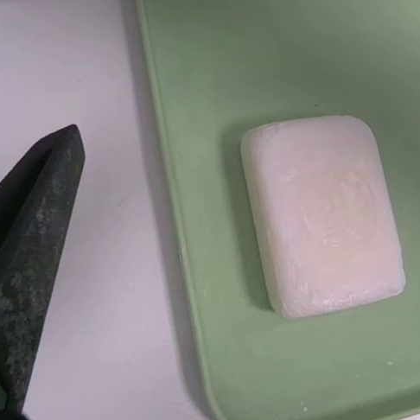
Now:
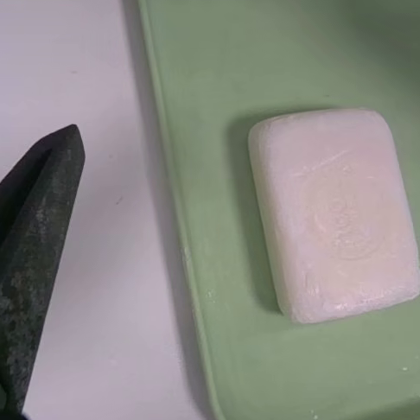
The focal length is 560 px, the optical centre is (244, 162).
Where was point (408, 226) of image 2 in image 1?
[391, 227]
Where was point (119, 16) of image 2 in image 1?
[120, 30]
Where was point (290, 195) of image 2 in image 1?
[281, 197]
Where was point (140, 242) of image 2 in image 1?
[139, 242]
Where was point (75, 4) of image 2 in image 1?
[78, 18]
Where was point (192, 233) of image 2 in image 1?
[188, 234]
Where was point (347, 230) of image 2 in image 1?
[335, 230]
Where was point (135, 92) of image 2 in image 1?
[134, 100]
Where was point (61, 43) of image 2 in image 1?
[65, 54]
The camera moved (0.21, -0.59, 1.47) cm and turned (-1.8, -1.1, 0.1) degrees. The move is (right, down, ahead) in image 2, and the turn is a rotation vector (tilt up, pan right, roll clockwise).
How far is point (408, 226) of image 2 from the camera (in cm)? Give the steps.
Same point in image 1: (391, 227)
Lens distortion: small
With the camera's turn undone = (391, 227) rotated by (1.8, 1.1, -0.1) degrees = (402, 209)
Shift in y = 209 - 226 = -17 px
Pixels from centre = 209 - 162 = 47 px
Depth = (focal length * move down - pixels from centre * move ahead) / shift = (560 * (-0.59) - 47 * 1.47) / (-17) = (-330.4 - 69.09) / (-17) = -399.49 / (-17) = 23.5 cm
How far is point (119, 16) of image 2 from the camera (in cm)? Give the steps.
Same point in image 1: (120, 30)
Lens distortion: small
With the camera's turn undone = (120, 30) rotated by (1.8, 1.1, -0.1) degrees = (130, 12)
Shift in x = 130 - 119 = 11 px
Pixels from centre = 130 - 244 = -114 px
Depth = (focal length * move right - pixels from centre * move ahead) / shift = (560 * 0.21 - (-114) * 1.47) / 11 = (117.6 - (-167.58)) / 11 = 285.18 / 11 = 25.9 cm
